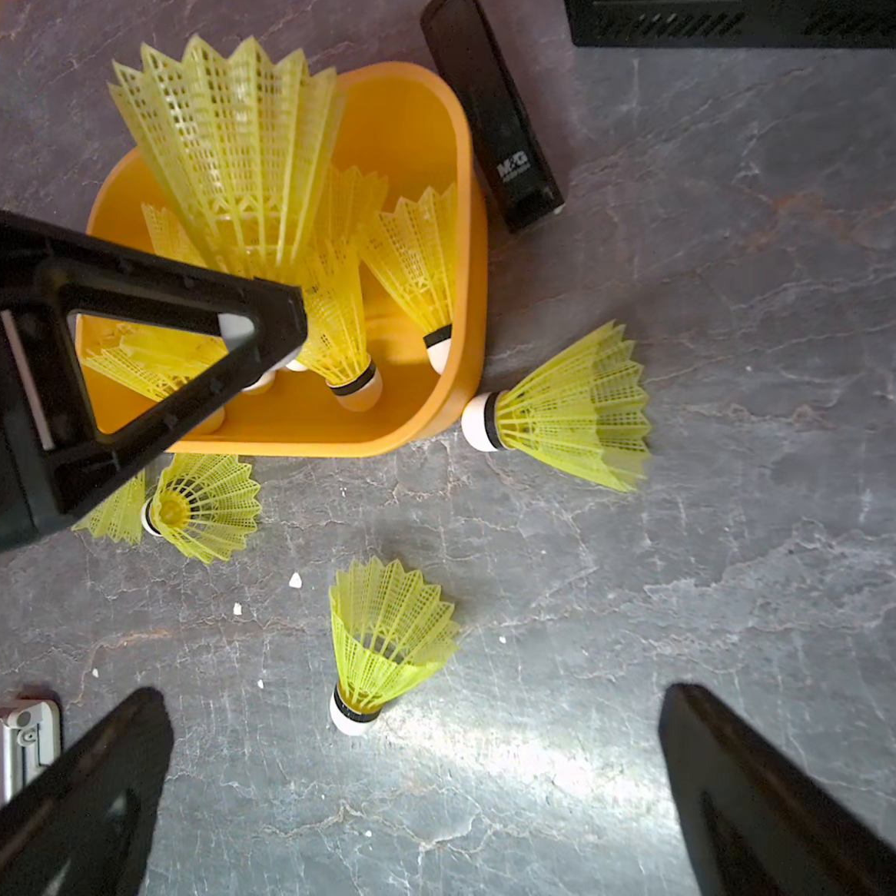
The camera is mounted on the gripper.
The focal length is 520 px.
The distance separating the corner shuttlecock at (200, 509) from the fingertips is 280mm.
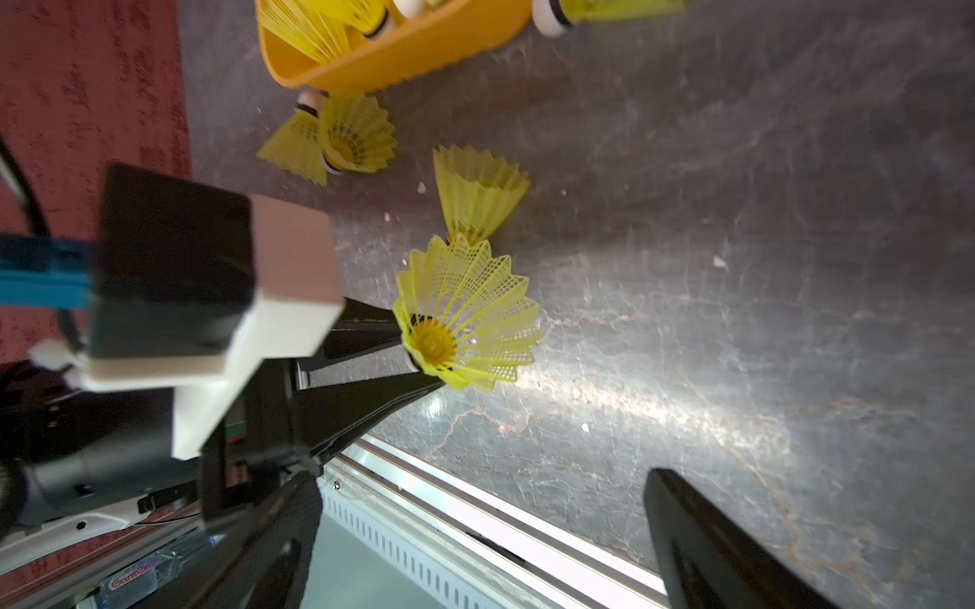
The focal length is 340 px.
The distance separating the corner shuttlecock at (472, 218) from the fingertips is 158mm.
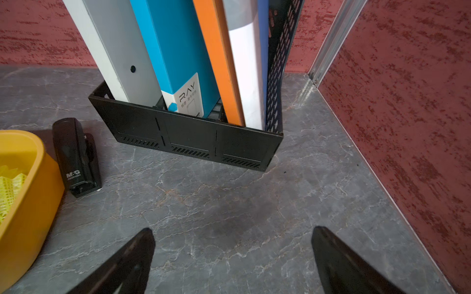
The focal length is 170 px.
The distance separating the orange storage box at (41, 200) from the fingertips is 216mm.
